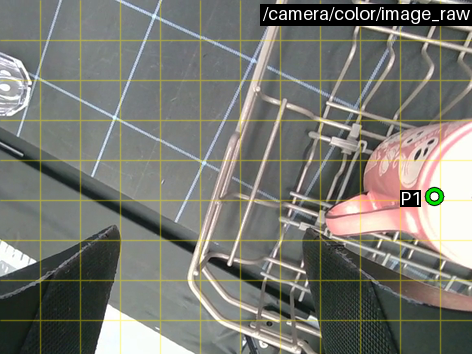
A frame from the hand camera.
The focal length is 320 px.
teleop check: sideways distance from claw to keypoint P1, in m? right by 0.120 meters
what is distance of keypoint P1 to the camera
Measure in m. about 0.169 meters
